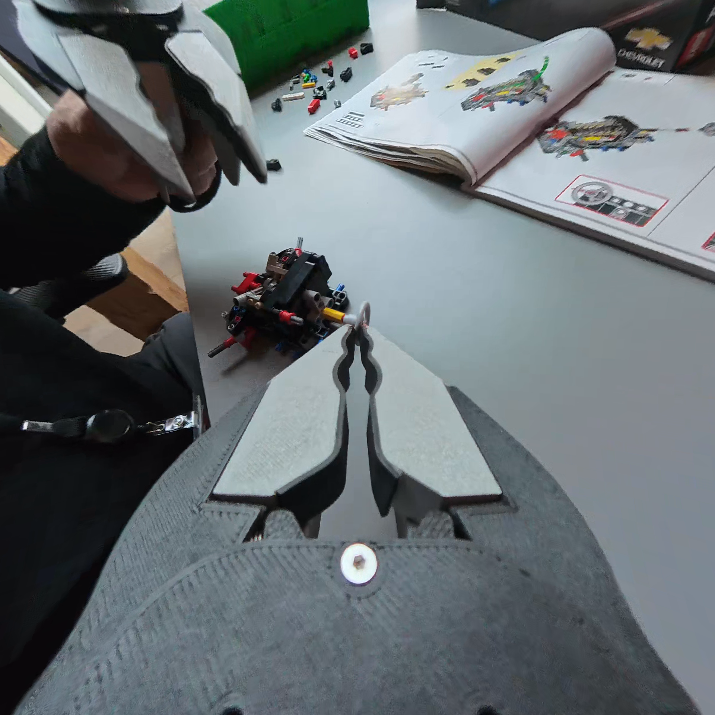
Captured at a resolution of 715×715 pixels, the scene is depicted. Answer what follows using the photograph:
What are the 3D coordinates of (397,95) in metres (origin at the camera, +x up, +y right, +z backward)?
(0.324, 0.050, -0.371)

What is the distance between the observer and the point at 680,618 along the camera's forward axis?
0.384ft

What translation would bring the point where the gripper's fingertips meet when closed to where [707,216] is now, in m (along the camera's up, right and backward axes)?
(0.074, 0.220, -0.036)

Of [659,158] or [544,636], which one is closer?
[544,636]

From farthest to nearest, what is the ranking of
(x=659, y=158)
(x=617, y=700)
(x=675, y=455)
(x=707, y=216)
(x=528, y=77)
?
(x=528, y=77), (x=659, y=158), (x=707, y=216), (x=675, y=455), (x=617, y=700)

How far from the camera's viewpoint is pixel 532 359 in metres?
0.180

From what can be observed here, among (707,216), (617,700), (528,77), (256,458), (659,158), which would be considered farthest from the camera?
(528,77)

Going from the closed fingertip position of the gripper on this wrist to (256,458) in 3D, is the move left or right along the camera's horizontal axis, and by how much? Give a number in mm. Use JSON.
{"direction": "left", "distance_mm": 24}

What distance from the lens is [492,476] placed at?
0.068m

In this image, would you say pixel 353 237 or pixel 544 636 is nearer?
pixel 544 636

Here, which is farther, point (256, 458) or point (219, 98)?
point (219, 98)

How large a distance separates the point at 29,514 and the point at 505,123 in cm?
44.8

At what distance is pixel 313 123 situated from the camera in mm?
403

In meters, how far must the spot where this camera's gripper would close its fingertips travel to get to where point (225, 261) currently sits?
0.224

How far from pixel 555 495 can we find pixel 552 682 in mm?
34

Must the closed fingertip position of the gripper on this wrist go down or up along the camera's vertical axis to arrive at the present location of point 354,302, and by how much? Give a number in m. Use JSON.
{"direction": "up", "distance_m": 0.030}

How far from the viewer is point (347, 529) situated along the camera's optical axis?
0.537ft

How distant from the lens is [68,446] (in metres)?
0.222

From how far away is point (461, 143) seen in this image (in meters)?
0.252

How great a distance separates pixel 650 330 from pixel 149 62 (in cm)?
32.9

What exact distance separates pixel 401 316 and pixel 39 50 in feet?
0.747

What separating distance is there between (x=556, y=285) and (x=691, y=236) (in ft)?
0.262

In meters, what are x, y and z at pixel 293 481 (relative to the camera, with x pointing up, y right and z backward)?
(-0.027, -0.014, -0.066)

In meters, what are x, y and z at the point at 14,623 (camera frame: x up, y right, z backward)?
(-0.151, -0.195, -0.170)

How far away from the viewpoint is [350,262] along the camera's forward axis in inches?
10.27

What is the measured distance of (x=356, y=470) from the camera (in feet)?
0.581

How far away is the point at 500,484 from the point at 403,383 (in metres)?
0.040
